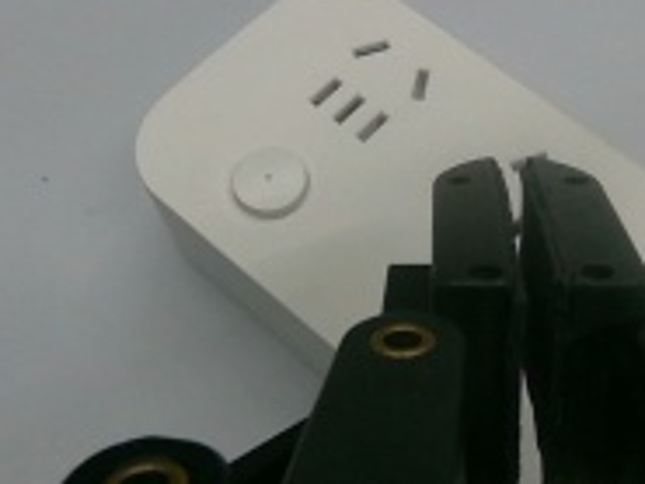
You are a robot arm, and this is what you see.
Q: What's the distance from my viewpoint to the surface at (482,147) in centimetres? A rough figure will do. Digits only.
A: 15
Q: Let me know the depth of the surface at (183,88). (in centimetres) A rough figure will do. Digits only.
A: 16
Q: camera to the surface at (50,349) distance pls
(in centimetres) A rough figure will do. Digits only.
A: 17
Q: Tell me the distance from the viewpoint to the surface at (36,186). (in centimetres) A rough figure will do. Digits only.
A: 19
Q: Check whether the distance from the camera to the surface at (207,238) is below 30 cm. Yes or no?
A: Yes
